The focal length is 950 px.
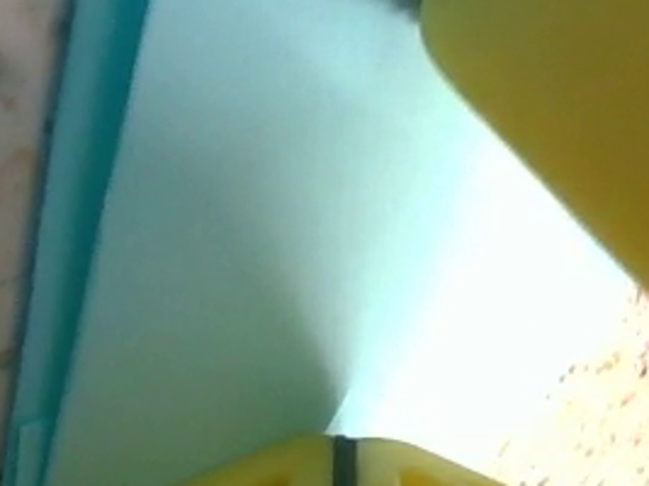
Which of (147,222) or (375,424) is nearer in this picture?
(147,222)

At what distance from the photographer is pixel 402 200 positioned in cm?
8.6

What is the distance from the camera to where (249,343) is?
8.1 cm

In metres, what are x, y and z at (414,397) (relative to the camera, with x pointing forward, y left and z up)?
(0.105, -0.010, -0.016)

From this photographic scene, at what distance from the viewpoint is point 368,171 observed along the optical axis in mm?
80

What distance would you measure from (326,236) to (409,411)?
3.3 cm

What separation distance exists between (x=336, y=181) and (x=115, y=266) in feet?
0.07

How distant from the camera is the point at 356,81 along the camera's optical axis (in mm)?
74

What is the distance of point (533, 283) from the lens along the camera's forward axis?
112 millimetres

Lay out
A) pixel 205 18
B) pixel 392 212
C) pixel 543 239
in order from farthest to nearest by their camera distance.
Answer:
1. pixel 543 239
2. pixel 392 212
3. pixel 205 18

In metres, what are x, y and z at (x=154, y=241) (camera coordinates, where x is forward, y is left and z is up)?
(0.068, 0.012, 0.000)

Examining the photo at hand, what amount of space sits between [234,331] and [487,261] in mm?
34

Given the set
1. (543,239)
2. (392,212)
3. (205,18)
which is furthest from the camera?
(543,239)

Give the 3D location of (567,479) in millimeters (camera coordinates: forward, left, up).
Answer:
(150, -37, -36)

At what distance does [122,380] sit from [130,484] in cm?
1.1

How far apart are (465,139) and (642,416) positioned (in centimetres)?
9.2

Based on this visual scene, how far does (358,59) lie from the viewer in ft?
0.24

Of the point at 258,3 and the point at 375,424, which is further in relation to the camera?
the point at 375,424

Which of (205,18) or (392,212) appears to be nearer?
(205,18)

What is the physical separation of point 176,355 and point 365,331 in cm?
2.3

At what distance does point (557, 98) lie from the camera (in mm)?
61

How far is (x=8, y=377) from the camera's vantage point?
0.07m

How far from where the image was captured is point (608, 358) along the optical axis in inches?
5.50
